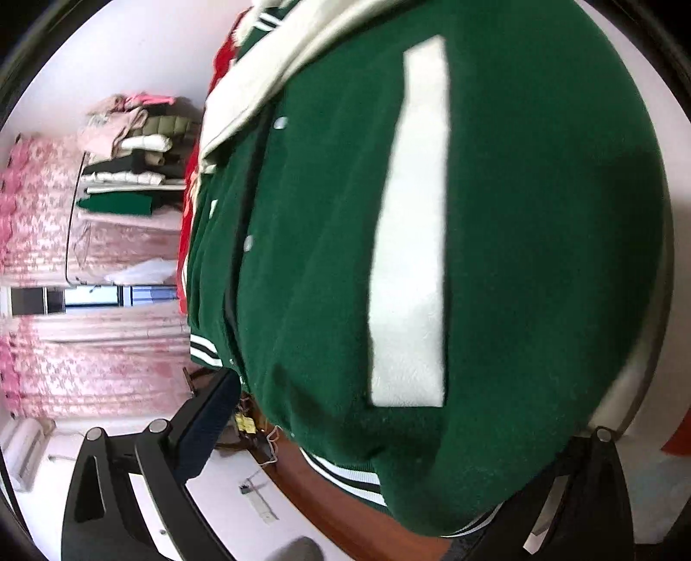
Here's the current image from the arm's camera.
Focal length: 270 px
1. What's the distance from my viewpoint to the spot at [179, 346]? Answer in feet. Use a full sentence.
From the viewpoint of this photo, the spot at [179, 346] is 5.7 feet away.
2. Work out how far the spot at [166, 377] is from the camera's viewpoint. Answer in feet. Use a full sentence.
The camera is separated from the spot at [166, 377] by 5.4 feet.
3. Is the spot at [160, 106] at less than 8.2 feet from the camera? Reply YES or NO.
YES
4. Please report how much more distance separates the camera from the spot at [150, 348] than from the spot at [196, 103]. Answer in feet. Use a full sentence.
Relative to the camera, the spot at [150, 348] is deeper than the spot at [196, 103] by 1.0 feet.
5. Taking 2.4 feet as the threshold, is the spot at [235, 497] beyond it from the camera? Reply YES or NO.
YES
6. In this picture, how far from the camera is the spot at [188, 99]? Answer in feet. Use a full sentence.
The spot at [188, 99] lies at roughly 3.9 feet from the camera.
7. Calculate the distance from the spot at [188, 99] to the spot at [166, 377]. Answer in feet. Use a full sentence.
The straight-line distance between the spot at [188, 99] and the spot at [166, 377] is 6.9 feet.
